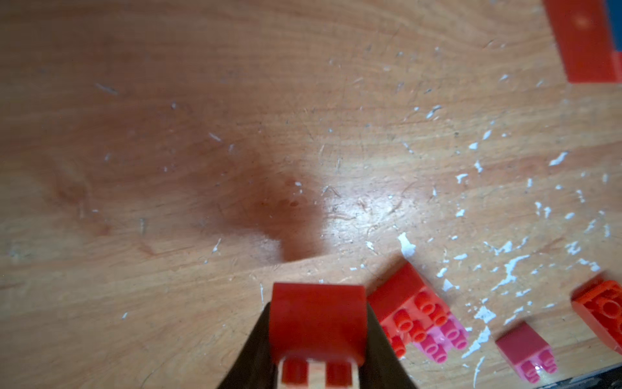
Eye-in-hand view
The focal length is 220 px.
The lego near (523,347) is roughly 3.3 cm across.
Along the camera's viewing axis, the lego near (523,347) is 18.1 cm out.
